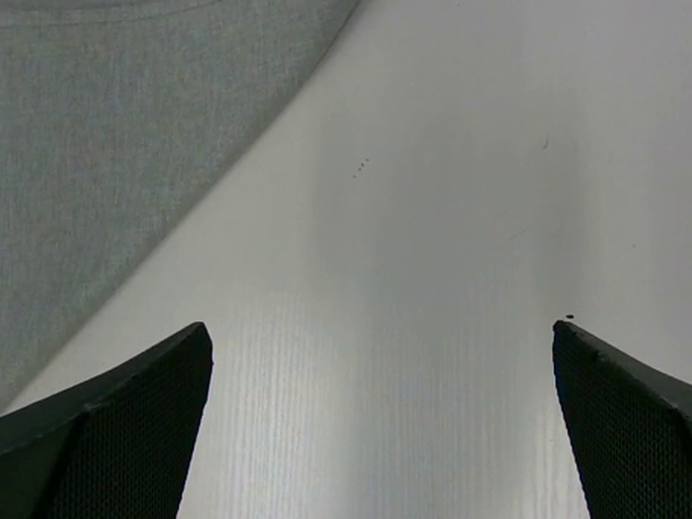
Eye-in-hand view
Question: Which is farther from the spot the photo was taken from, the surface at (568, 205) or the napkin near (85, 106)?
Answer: napkin near (85, 106)

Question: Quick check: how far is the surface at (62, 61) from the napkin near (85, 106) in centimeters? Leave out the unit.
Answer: 3.9

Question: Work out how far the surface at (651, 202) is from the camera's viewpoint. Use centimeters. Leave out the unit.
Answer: 30.6

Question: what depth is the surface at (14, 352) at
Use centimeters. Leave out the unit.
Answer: 39.9

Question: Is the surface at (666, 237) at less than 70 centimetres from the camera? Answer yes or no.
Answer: Yes

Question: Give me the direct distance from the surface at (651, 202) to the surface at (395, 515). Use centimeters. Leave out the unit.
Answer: 22.0

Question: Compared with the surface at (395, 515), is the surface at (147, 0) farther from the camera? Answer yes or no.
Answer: Yes

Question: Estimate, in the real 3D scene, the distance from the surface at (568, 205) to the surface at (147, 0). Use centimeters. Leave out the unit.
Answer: 30.0

